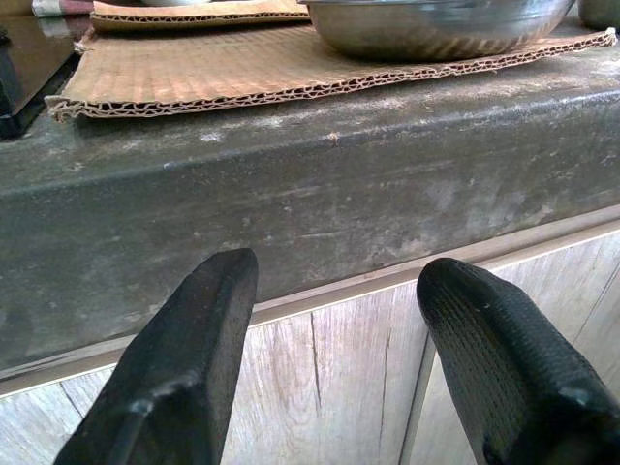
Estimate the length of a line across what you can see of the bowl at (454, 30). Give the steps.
Actual size ≈ 11.9 cm
Opposite edges: (317, 30), (550, 30)
Size in the image = 550 - 317 = 233 px
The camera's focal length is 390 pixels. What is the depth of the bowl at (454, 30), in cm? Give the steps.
Distance from the camera = focal length * actual size / size in the image = 390 * 11.9 / 233 = 19.9 cm
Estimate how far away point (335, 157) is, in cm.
15.1
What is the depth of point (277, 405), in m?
0.236
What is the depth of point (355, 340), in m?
0.223
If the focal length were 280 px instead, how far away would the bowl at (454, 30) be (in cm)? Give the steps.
Distance from the camera = focal length * actual size / size in the image = 280 * 11.9 / 233 = 14.3 cm
